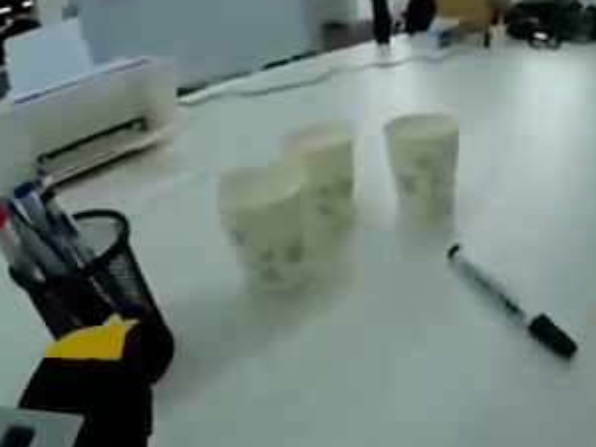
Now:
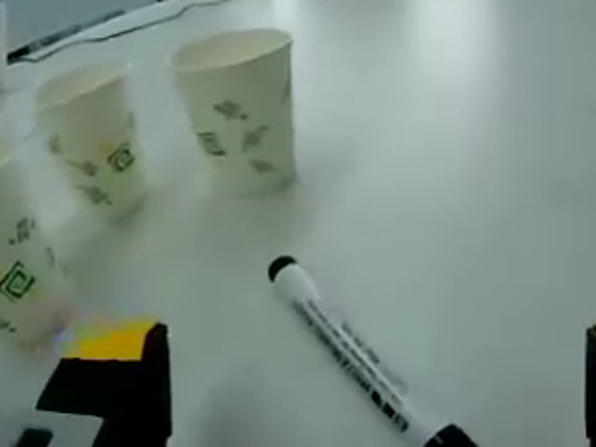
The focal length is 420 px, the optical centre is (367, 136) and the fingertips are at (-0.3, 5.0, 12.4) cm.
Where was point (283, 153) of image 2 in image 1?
[448, 194]
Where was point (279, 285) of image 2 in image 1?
[454, 260]
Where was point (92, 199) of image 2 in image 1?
[322, 212]
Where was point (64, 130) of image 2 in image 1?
[312, 167]
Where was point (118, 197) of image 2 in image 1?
[342, 212]
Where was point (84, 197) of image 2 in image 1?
[317, 210]
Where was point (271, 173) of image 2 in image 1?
[437, 204]
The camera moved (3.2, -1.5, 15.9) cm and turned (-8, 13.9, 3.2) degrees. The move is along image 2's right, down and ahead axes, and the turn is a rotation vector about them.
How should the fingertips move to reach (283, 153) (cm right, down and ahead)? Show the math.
Same point in image 1: (448, 194)
Lens distortion: too large to triangulate
Depth: about 23.6 cm
Right of the camera = (x - centre x) * depth / focal length = (283 - 367) * 23.6 / 420 = -4.7 cm
Down from the camera = (y - centre y) * depth / focal length = (153 - 136) * 23.6 / 420 = 1.0 cm
Offset = (right, down, depth) - fingertips = (-4.7, 1.0, 23.6) - (-0.3, 5.0, 12.4) = (-4.4, -4.0, 11.2) cm
Between the fingers? no
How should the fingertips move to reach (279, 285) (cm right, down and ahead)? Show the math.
Same point in image 1: (454, 260)
Lens distortion: small
With the camera's turn undone = (454, 260) rotated by (8, -13.9, -3.2) degrees = (355, 194)
Shift in y = 194 - 285 = -91 px
Pixels from centre = 194 - 136 = 58 px
Depth = (focal length * move down - pixels from centre * move ahead) / shift = (420 * (-1.5) - 58 * 15.9) / (-91) = (-630 - 922.2) / (-91) = -1552.2 / (-91) = 17.1 cm
Right of the camera: about -3.8 cm
Down from the camera: about 6.4 cm
Offset = (right, down, depth) - fingertips = (-3.8, 6.4, 17.1) - (-0.3, 5.0, 12.4) = (-3.5, 1.4, 4.7) cm
Between the fingers? no
